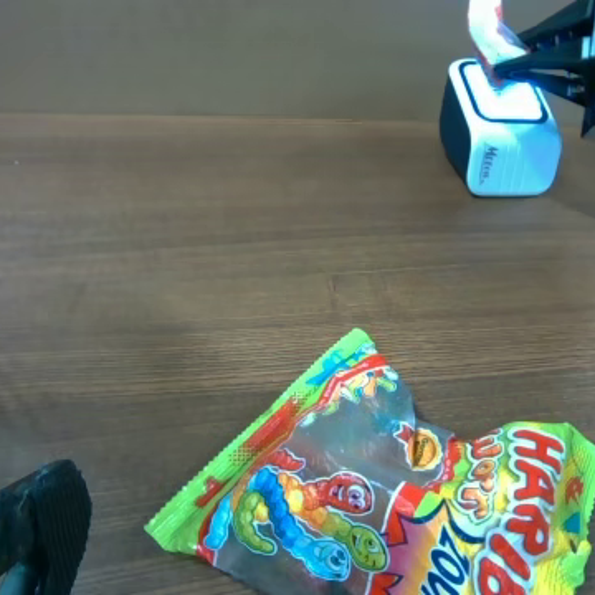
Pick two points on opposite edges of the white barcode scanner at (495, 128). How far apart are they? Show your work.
Actual span ≈ 11.0 cm
Opposite edges: (440, 128), (556, 128)
Span in the image = 556 − 440 = 116 px
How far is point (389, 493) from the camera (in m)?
0.199
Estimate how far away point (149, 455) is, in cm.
26.1
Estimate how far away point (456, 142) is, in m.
0.504
